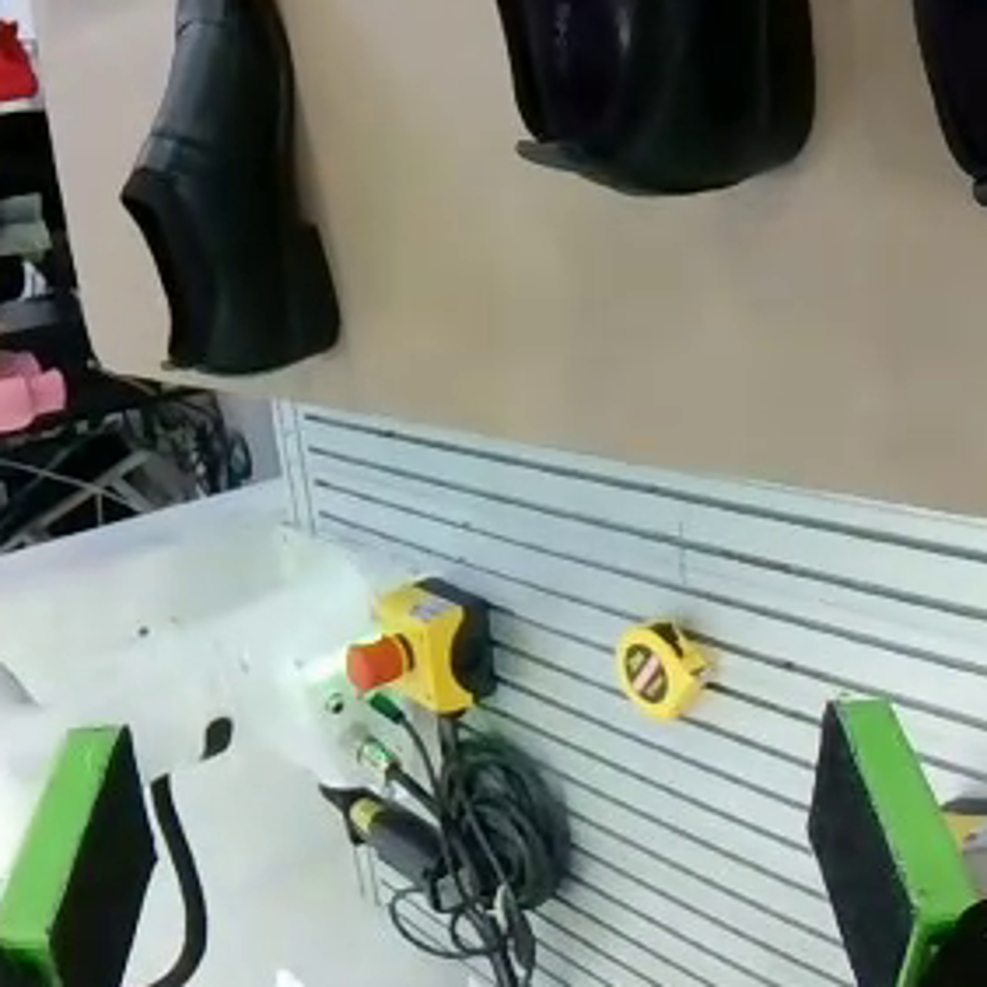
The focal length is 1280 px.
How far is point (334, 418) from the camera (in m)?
1.075
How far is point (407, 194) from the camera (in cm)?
65.6
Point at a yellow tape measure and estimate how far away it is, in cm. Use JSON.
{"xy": [656, 659], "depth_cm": 75.9}
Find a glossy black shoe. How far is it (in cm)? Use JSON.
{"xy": [215, 197], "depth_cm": 69.5}
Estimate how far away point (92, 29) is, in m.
0.969
